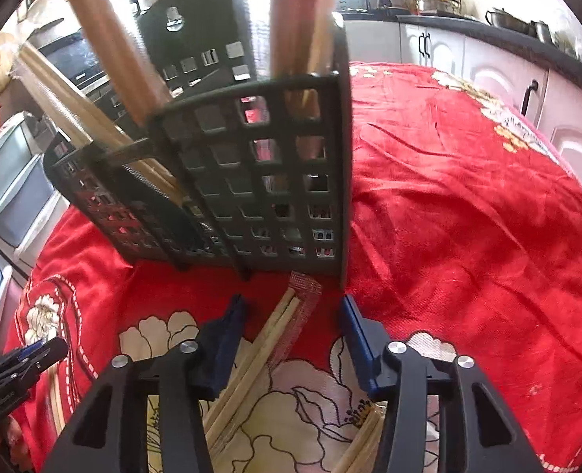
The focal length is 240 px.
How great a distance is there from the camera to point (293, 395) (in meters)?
0.094

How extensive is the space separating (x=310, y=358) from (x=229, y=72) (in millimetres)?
152

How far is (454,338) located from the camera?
3.62 inches

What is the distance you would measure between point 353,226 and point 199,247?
0.095m

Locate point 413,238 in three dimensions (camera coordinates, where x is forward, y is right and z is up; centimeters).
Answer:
(12.6, 7.0, -0.1)

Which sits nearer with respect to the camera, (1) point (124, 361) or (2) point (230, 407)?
(1) point (124, 361)

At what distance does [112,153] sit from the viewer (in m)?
0.079

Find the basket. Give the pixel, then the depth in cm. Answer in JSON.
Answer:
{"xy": [256, 171], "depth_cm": 7.9}

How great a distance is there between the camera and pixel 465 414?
0.132 ft

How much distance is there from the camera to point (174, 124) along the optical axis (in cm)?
6.5

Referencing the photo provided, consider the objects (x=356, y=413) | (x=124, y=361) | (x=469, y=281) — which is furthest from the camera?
(x=469, y=281)

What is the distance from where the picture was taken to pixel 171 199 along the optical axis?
0.358ft

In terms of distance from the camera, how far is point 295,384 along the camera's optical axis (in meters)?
0.098

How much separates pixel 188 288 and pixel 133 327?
4.9 centimetres

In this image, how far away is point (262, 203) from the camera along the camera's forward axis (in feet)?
0.303

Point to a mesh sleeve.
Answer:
(291, 317)

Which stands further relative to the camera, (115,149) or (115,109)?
(115,109)

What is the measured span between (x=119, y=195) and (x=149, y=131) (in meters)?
0.054

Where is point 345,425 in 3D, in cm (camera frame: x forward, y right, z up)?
(8.1, 2.4, -8.4)
